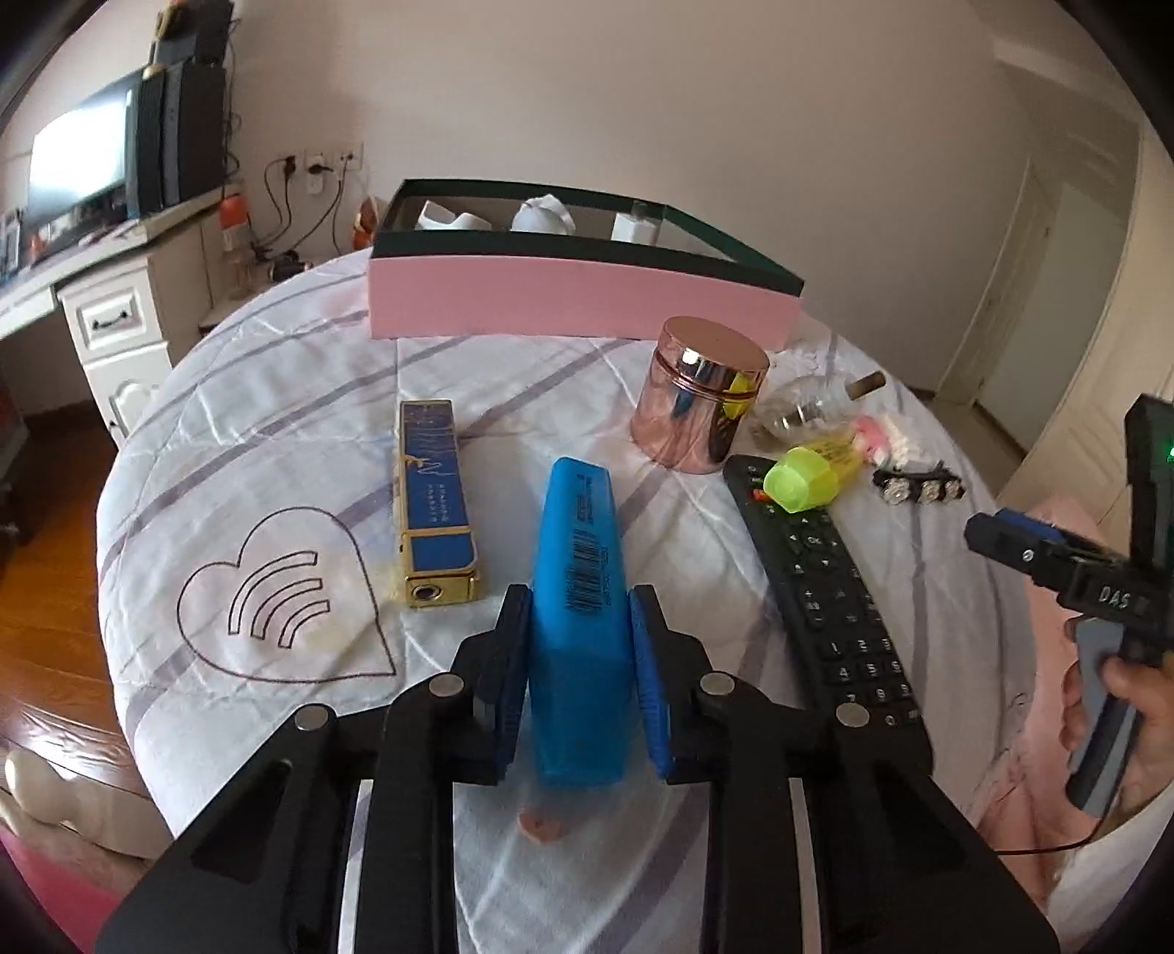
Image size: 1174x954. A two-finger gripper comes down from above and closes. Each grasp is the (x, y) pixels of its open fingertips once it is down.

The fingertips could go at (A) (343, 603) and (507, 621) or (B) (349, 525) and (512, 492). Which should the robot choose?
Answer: B

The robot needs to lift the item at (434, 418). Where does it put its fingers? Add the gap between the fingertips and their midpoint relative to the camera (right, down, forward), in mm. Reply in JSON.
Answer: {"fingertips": [[365, 496], [495, 486]], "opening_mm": 43, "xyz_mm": [-47, 3, 140]}

